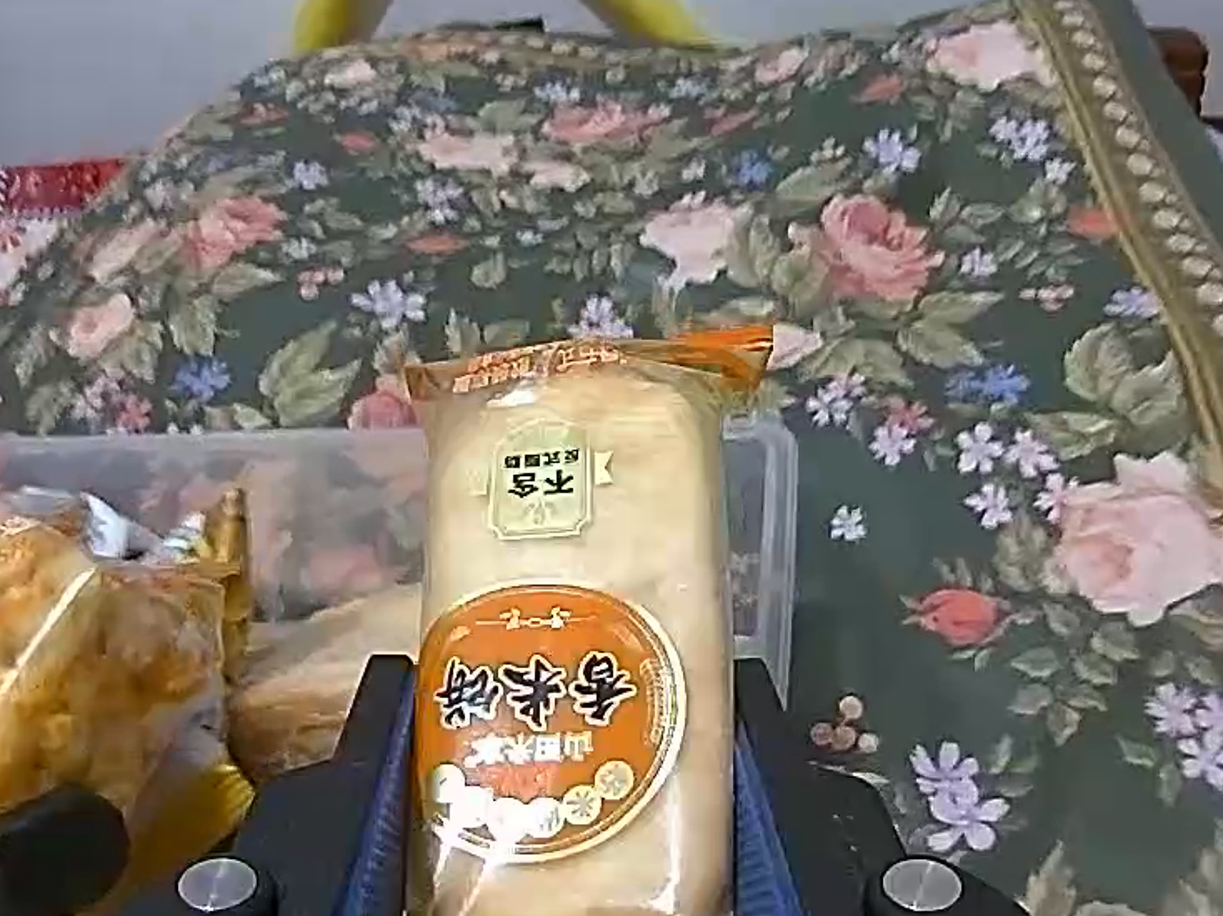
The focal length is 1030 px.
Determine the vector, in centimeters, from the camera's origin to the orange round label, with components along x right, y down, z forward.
(0.0, 2.5, 10.2)
